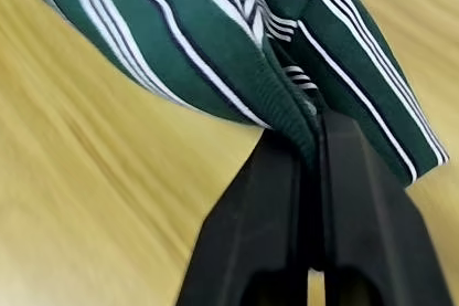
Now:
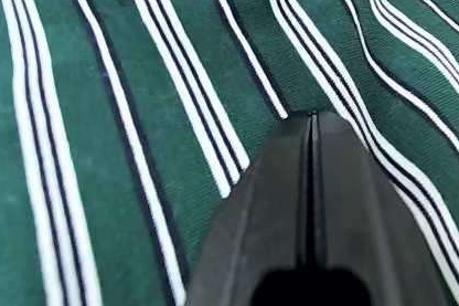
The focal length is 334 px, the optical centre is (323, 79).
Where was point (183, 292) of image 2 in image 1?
out of view
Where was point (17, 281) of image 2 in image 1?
out of view
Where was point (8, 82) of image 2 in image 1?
out of view
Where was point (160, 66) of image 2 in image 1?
out of view
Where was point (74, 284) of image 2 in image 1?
out of view
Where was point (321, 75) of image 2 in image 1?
out of view
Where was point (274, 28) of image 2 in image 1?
out of view
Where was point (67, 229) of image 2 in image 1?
out of view
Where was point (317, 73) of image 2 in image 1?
out of view
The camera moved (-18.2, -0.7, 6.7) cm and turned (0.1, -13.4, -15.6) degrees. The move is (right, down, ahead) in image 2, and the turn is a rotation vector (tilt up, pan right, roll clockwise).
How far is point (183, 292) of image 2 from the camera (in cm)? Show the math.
Match in image 1: out of view, so can't triangulate
Estimated depth ≈ 7.9 cm
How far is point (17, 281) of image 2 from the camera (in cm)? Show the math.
Match in image 1: out of view, so can't triangulate
Estimated depth ≈ 7.4 cm
